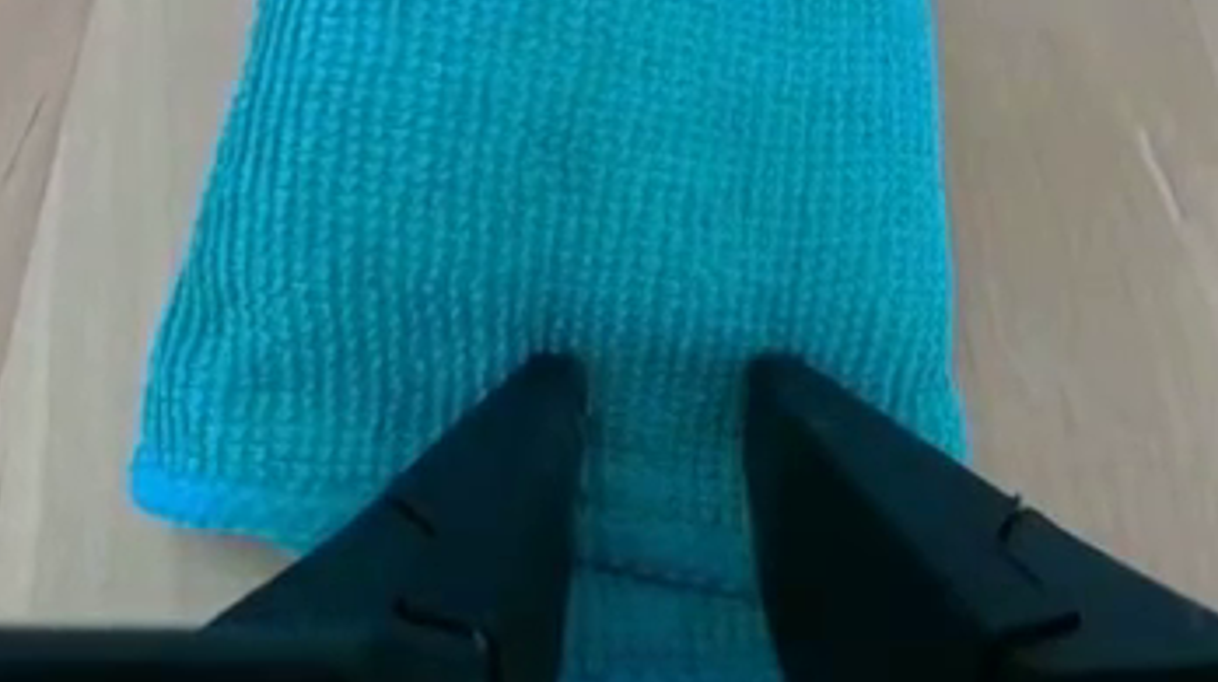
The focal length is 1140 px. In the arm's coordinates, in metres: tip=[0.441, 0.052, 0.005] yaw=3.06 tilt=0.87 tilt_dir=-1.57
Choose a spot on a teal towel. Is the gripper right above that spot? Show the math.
Teal towel: pixel (579, 152)
Where the gripper would land: (667, 416)
Error right in the picture ≈ -0.008 m
Error up in the picture ≈ 0.024 m
Picture right, in the arm's axes = (cos(yaw), sin(yaw)) = (cos(3.06), sin(3.06)) = (-0.997, 0.082)
Picture up, in the arm's axes = (-sin(yaw), cos(yaw)) = (-0.082, -0.997)
Move = error right * picture right + error up * picture up = -0.008 * (-0.997, 0.082) + 0.024 * (-0.082, -0.997) = (0.006, -0.025) m
New position = tip + move = (0.441, 0.052) + (0.006, -0.025) = (0.447, 0.027) m
Length of the move = sqrt(0.006^2 + (-0.025)^2) = 0.026 m
Lined up (within 0.02 m)? 0.026 >= 0.02, so no
